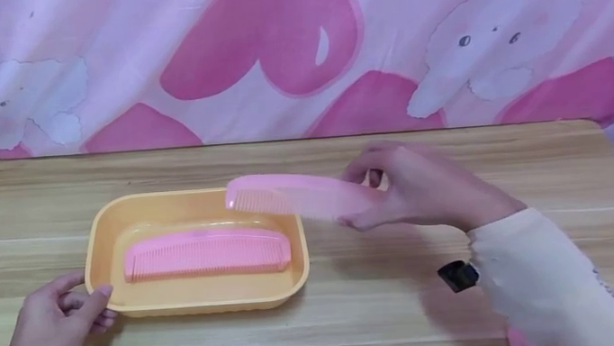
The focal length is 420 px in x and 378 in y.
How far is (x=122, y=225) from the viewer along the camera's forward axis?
506 mm

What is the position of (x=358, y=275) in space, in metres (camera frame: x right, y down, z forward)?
(0.061, 0.137, 0.521)

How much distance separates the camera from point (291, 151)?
65.1 centimetres

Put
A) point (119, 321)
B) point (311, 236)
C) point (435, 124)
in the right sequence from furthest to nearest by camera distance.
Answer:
point (435, 124) → point (311, 236) → point (119, 321)

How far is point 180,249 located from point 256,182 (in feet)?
0.415

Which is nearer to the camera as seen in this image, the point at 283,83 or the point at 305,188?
the point at 305,188

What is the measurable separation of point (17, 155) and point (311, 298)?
492 millimetres

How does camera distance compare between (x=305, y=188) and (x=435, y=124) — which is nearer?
(x=305, y=188)

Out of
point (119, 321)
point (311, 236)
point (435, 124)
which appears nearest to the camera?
point (119, 321)

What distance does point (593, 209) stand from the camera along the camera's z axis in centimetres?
62.1

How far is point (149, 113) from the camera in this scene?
0.561 m

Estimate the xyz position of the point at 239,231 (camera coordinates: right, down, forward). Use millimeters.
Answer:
(-78, 76, 488)

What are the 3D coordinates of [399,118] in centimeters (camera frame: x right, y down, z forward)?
(13.1, -8.7, 67.1)

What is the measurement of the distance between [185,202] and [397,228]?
0.912 feet

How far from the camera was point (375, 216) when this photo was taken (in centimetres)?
41.5

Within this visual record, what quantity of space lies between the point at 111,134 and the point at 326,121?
0.317m

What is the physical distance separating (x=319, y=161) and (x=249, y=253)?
22.0cm

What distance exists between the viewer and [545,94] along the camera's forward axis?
0.698 m

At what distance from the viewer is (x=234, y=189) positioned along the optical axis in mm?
432

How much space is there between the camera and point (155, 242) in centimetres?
46.3

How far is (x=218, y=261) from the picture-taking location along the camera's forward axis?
1.553 ft

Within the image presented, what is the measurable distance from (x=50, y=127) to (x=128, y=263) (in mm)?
262
